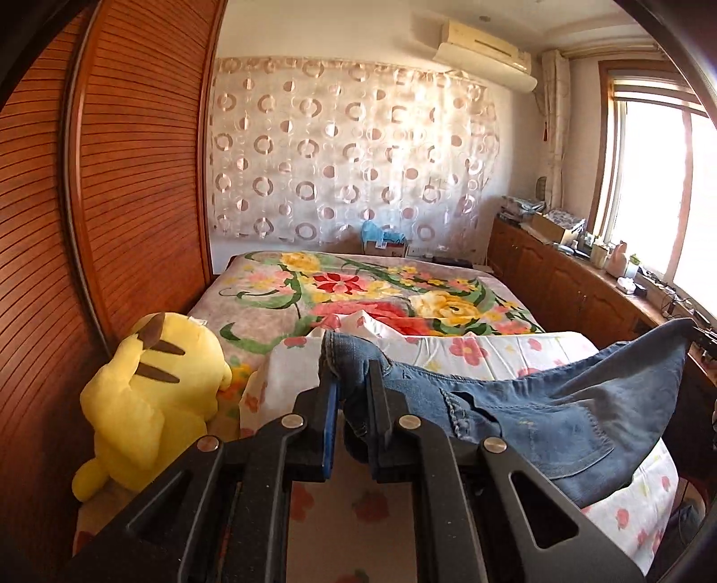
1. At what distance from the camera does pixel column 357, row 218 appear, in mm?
1986 mm, roughly.
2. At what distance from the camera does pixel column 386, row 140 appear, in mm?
1704 mm, roughly.
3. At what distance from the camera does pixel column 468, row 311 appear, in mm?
1072 mm, roughly.
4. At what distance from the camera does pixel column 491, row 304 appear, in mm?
1156 mm, roughly.
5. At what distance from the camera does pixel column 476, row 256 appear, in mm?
2179 mm, roughly.
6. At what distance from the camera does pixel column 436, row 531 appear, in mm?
41 mm, roughly.
